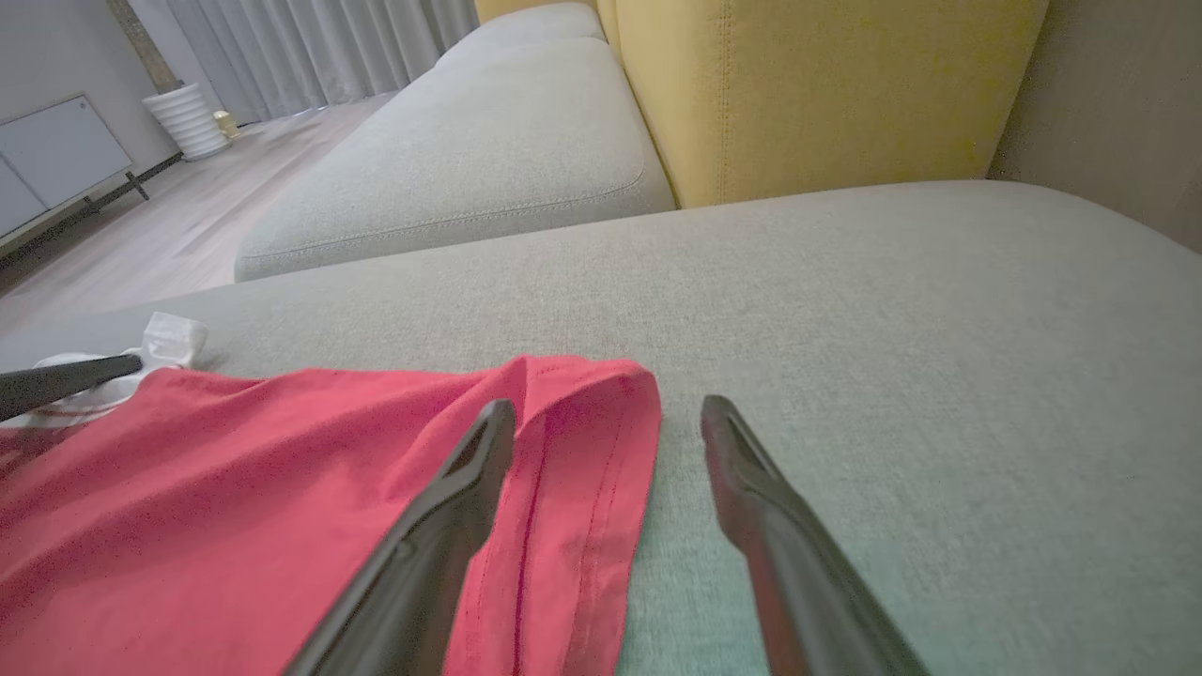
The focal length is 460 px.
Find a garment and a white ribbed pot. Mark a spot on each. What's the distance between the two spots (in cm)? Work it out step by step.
Garment: at (198, 519), depth ≈ 18.2 cm
White ribbed pot: at (181, 111), depth ≈ 255.1 cm
Offset across the image ≈ 277.4 cm
Depth offset = 255.1 - 18.2 = 236.9 cm
Distance = √(offset across the image² + depth offset²) = √(277.4² + 236.9²) = 364.8 cm
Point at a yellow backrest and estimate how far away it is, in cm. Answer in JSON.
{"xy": [808, 95], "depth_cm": 40.0}
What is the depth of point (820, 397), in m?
0.196
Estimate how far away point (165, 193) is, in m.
2.219
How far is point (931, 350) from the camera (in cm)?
20.8
